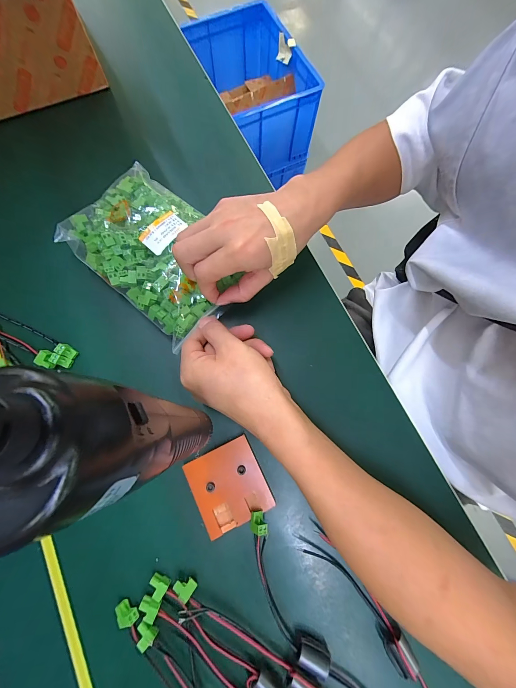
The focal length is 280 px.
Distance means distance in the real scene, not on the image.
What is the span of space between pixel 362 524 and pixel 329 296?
0.235 m

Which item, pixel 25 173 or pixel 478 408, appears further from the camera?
pixel 25 173

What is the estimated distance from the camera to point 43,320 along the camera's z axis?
13.46 inches

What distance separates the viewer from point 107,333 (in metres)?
0.336

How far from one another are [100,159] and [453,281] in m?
0.497

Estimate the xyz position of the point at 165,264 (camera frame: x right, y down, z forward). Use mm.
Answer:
(-101, -87, 302)

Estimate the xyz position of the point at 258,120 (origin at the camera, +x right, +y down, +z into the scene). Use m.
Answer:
(0.001, -0.660, 0.811)

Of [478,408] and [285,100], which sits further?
[285,100]

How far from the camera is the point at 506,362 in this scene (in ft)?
0.782

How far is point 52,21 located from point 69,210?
0.688ft

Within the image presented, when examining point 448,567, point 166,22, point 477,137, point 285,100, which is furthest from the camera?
point 285,100

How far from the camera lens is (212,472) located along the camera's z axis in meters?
0.283

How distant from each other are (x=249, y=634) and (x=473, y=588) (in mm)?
194

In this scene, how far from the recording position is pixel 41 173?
408mm

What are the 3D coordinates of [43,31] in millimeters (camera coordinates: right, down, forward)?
(-263, -384, 338)

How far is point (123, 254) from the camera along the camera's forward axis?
316mm

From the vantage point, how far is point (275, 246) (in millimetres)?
251

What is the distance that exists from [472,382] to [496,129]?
211mm

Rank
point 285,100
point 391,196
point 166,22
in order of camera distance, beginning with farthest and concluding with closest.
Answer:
point 285,100 → point 166,22 → point 391,196

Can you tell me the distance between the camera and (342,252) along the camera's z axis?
1.143 meters

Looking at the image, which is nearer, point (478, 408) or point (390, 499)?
point (390, 499)

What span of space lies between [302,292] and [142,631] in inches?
14.73

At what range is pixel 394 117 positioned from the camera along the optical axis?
1.025ft
